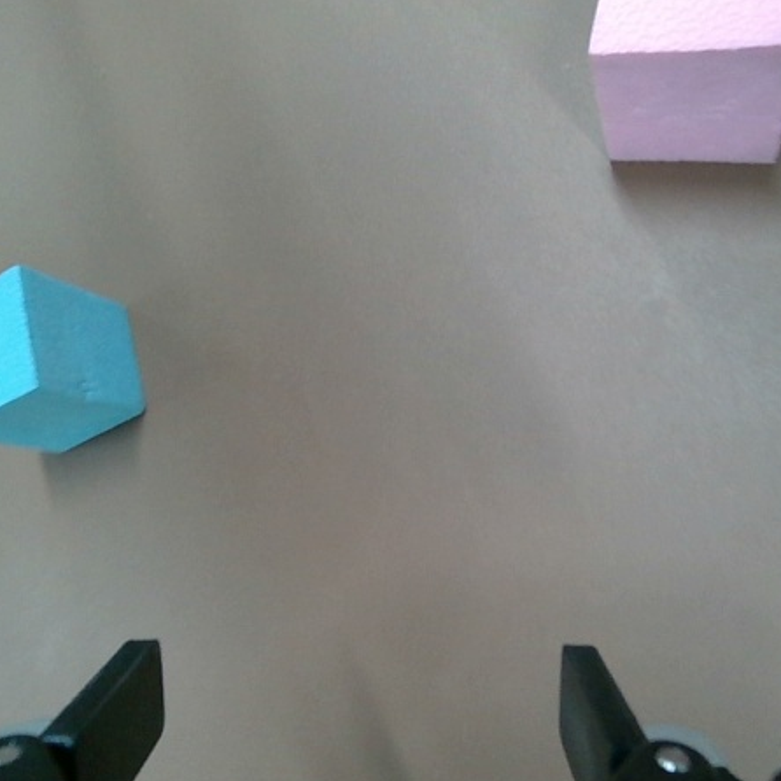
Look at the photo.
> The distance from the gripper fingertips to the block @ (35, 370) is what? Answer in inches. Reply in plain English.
The gap from the gripper tips to the block @ (35, 370) is around 8.0 in.
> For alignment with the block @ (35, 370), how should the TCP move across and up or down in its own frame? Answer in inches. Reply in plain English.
The sideways and vertical offset from the gripper's axis to the block @ (35, 370) is 5.7 in left and 2.5 in up.
